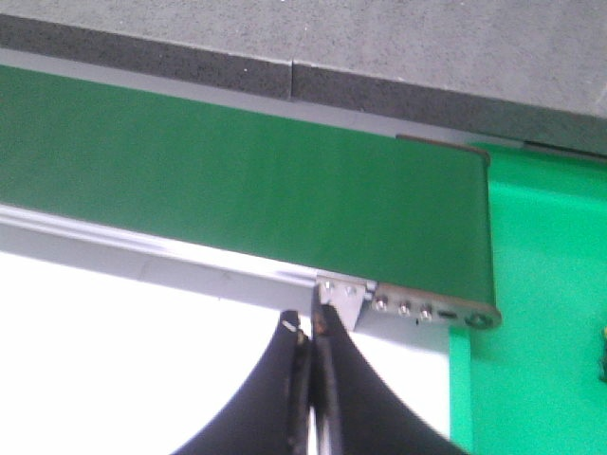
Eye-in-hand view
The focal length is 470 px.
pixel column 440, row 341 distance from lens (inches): 14.0
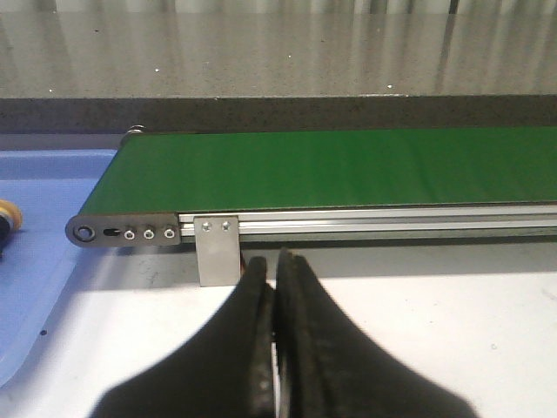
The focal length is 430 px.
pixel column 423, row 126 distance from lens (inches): 20.2
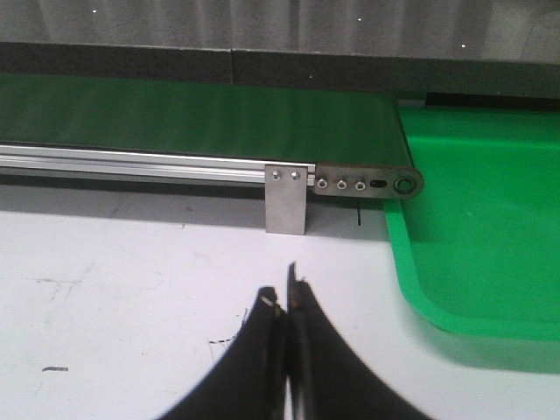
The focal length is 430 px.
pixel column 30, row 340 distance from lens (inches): 11.1
